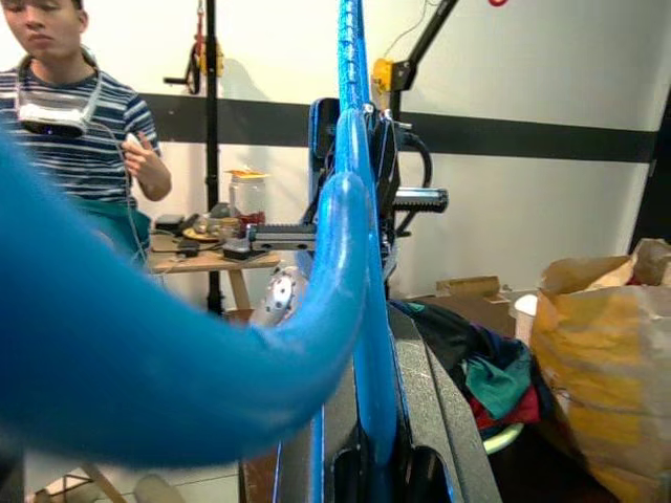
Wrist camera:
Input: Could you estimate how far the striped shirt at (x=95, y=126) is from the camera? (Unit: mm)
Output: 1183 millimeters.
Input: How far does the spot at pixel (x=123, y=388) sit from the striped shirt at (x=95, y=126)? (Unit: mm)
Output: 1344 millimeters.
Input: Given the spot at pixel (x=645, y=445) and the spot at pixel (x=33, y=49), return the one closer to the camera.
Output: The spot at pixel (x=645, y=445).
